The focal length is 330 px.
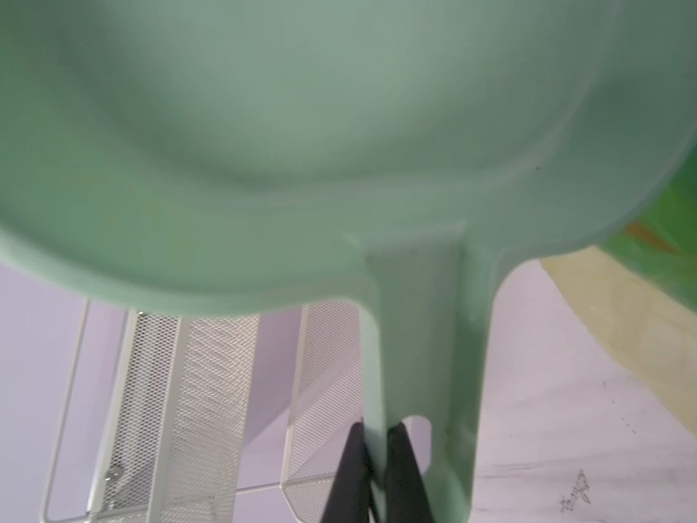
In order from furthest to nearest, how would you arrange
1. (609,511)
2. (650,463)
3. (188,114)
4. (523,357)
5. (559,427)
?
(523,357) → (559,427) → (609,511) → (650,463) → (188,114)

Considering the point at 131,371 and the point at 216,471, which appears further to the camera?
the point at 131,371

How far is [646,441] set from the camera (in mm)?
260

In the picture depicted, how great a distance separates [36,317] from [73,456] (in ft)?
0.398

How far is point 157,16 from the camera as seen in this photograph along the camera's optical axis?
0.185 feet

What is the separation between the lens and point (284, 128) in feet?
0.219

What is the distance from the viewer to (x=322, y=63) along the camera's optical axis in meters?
0.064

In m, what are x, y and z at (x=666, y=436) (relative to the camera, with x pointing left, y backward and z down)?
(-0.259, -0.248, 0.133)

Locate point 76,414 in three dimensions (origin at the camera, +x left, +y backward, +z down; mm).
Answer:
(243, -329, 129)

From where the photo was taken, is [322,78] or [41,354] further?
[41,354]

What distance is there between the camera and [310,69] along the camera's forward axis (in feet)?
0.209

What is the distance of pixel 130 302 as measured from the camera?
0.054 m

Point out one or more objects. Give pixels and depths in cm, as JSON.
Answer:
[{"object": "dustpan", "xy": [325, 116], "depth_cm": 6.8}]

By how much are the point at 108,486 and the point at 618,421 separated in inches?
18.08

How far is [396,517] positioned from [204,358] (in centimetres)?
21.5

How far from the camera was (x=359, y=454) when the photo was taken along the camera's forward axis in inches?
3.21

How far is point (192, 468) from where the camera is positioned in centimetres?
24.6

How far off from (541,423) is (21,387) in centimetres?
50.1
